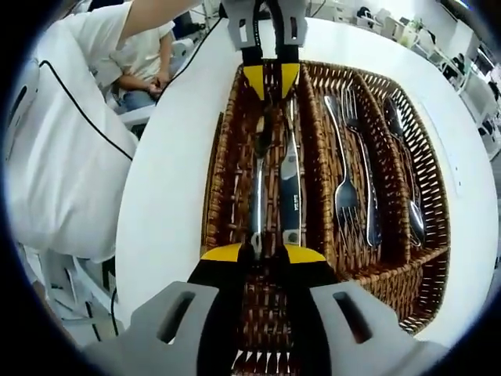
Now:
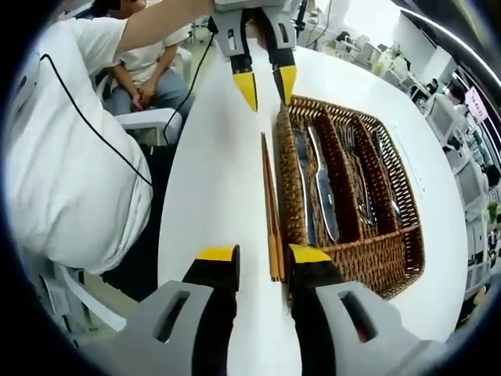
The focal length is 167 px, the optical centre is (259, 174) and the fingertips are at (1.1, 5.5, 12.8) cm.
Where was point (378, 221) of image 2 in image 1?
[384, 238]
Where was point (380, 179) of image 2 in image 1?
[393, 170]
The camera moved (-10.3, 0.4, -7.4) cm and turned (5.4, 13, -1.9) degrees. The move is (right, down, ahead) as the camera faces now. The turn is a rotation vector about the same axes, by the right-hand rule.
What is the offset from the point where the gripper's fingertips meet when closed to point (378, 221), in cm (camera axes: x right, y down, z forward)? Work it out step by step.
In image 1: (384, 238)
Lens distortion: too large to triangulate
Depth by eye ≈ 21.7 cm
Right of the camera ≈ 19.8 cm
Down from the camera ≈ 7.8 cm
Offset = (right, down, depth) - fingertips = (19.8, 7.8, 21.7) - (1.1, 5.5, 12.8) = (18.7, 2.3, 8.9) cm
Would closing now pinch that exact spot? no
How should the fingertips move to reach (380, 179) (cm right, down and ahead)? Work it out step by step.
In image 1: (393, 170)
Lens distortion: too large to triangulate
Depth by eye ≈ 22.6 cm
Right of the camera ≈ 20.4 cm
Down from the camera ≈ 0.9 cm
Offset = (right, down, depth) - fingertips = (20.4, 0.9, 22.6) - (1.1, 5.5, 12.8) = (19.3, -4.6, 9.8) cm
Would closing now pinch that exact spot? no
